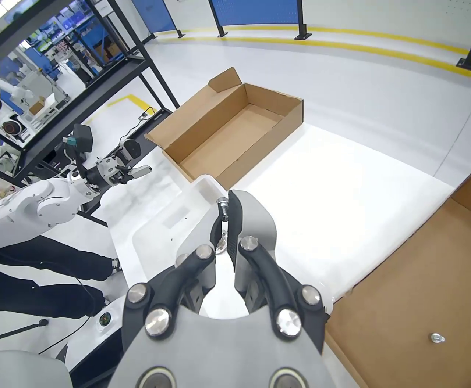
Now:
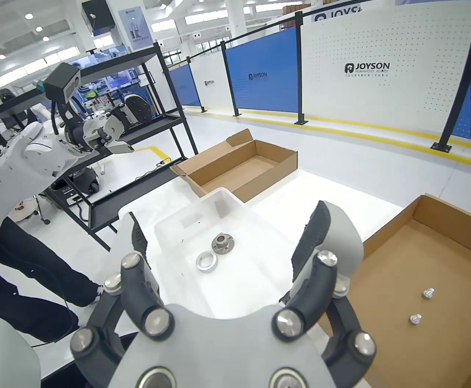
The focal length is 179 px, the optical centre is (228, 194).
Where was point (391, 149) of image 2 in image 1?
[411, 66]
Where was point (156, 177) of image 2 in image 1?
[138, 139]
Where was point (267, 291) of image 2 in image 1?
hidden
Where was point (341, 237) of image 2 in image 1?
moved
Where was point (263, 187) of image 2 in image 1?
[260, 156]
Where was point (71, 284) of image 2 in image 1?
[85, 264]
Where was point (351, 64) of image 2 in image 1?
out of view
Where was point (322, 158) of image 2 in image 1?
[329, 84]
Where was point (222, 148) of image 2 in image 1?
[206, 98]
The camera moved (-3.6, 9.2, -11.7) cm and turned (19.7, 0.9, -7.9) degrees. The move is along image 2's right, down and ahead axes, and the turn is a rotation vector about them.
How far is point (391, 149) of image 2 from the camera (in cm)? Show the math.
Same point in image 1: (411, 66)
Lens distortion: too large to triangulate
Estimated depth ≈ 156.5 cm
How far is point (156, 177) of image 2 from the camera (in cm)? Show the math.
Same point in image 1: (138, 139)
Lens distortion: small
With the camera's turn undone = (138, 139) rotated by (-19.7, -0.9, 7.9) degrees = (143, 190)
Disparity in x = 143 - 156 = -13 px
Pixels from centre = 143 - 228 = -85 px
Depth = (focal length · move right - pixels from centre · move ahead) / disparity = (179 · (-3.6) - (-85) · (-11.7)) / (-13) = (-644.4 - 994.5) / (-13) = -1638.9 / (-13) = 126.1 cm
